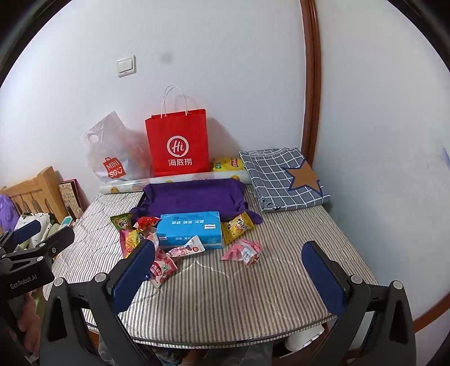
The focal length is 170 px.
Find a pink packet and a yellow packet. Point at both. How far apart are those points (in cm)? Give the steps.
Pink packet: at (243, 251), depth ≈ 33.9 cm
Yellow packet: at (237, 224), depth ≈ 42.3 cm
Gap in the image plane ≈ 4.3 cm
Depth gap = 42.3 − 33.9 = 8.4 cm
Distance = √(gap in the image plane² + depth gap²) = √(4.3² + 8.4²) = 9.4 cm
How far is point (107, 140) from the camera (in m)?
0.504
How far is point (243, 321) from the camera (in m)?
0.251
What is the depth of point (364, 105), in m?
0.375
